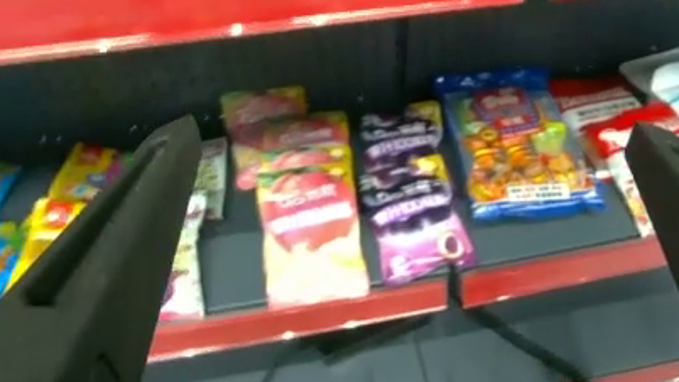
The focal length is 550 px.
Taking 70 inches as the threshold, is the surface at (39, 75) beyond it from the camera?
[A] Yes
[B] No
B
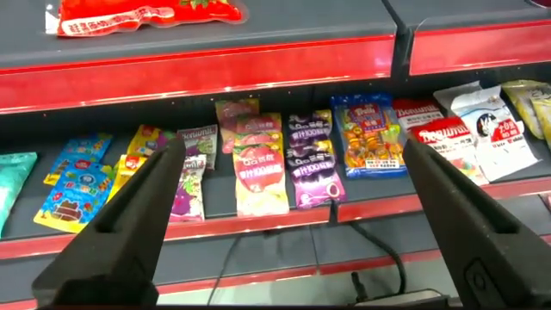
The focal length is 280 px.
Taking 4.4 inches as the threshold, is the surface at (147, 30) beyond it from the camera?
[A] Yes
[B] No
A
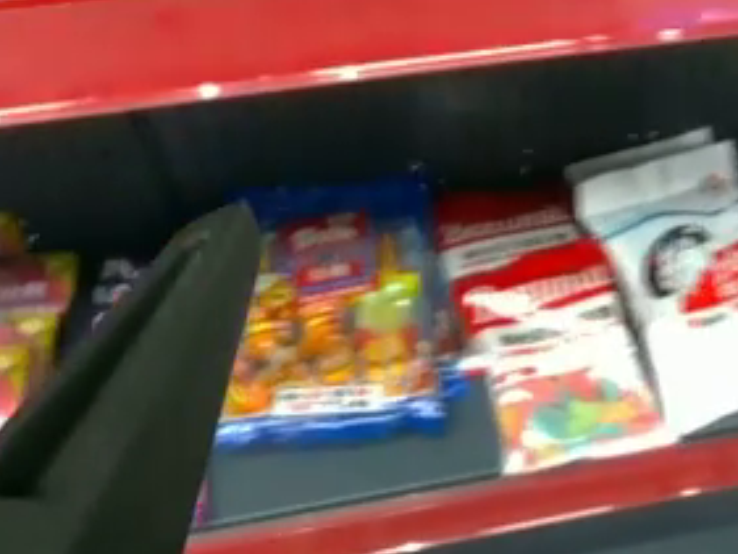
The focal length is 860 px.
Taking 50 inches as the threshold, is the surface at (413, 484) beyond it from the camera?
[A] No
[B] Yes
A
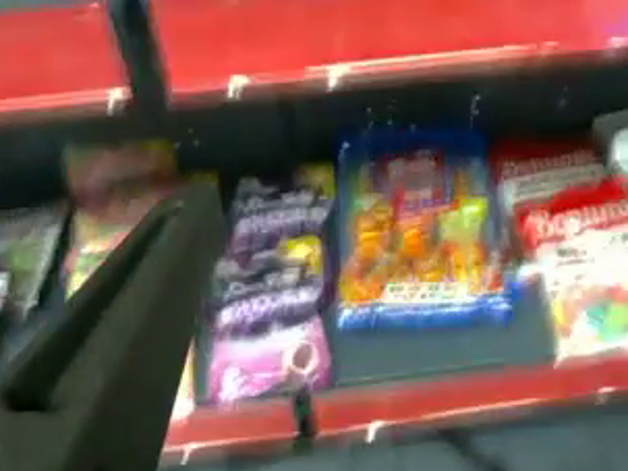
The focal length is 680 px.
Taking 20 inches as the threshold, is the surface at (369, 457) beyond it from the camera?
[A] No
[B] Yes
B
